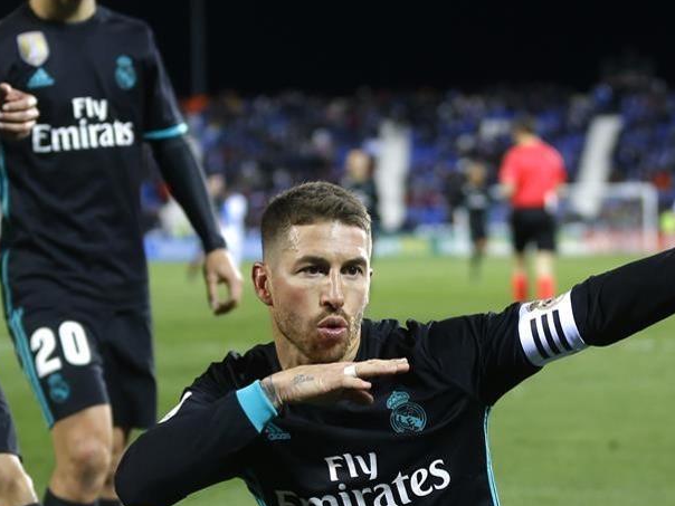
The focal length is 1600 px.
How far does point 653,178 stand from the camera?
4333 centimetres

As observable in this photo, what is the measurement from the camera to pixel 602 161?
46.7 meters

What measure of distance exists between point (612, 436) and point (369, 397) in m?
6.54

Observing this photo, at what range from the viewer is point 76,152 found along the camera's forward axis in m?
5.04

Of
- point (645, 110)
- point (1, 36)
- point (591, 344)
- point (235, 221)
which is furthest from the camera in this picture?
point (645, 110)

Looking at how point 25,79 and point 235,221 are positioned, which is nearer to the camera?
point 25,79

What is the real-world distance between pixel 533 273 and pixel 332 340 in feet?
75.9

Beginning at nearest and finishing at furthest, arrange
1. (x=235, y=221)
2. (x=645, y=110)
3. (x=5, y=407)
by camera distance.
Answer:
(x=5, y=407)
(x=235, y=221)
(x=645, y=110)

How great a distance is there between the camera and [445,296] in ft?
64.9

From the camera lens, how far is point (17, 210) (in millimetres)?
5062

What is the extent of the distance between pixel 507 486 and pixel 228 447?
15.8ft

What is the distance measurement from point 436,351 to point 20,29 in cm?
252

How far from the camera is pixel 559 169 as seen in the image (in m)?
19.3

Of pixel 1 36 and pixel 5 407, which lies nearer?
pixel 5 407

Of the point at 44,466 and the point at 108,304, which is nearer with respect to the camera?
the point at 108,304

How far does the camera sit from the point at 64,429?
4.75 metres

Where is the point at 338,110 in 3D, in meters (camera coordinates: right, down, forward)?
(0.02, -4.49, 50.40)

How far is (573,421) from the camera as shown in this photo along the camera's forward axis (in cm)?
957

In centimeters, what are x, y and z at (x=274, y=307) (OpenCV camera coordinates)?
(-12, 10, 298)

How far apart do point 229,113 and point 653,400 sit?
40.8 meters

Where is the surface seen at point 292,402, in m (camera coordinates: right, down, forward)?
(-0.07, 0.25, 2.66)

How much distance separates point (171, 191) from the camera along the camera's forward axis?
5376 mm

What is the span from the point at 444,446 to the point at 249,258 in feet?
102
